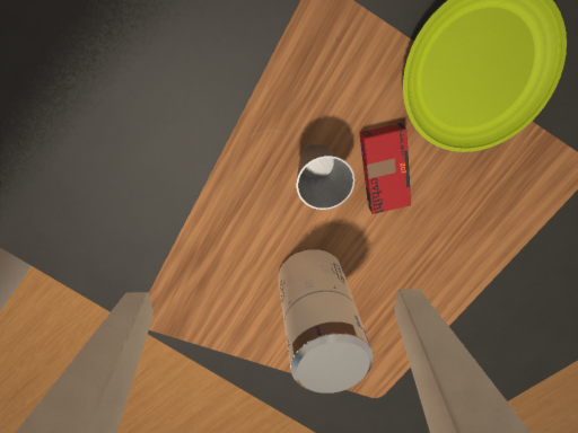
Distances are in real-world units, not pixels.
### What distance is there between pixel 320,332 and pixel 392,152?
161 mm

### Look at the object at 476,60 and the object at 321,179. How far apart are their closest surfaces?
67 mm

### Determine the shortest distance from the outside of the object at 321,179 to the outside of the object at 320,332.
69 mm

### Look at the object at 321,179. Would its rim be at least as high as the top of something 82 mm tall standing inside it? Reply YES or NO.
NO

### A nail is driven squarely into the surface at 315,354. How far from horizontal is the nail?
88°

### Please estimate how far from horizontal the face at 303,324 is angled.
90°

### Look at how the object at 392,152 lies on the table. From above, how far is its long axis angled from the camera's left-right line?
79°

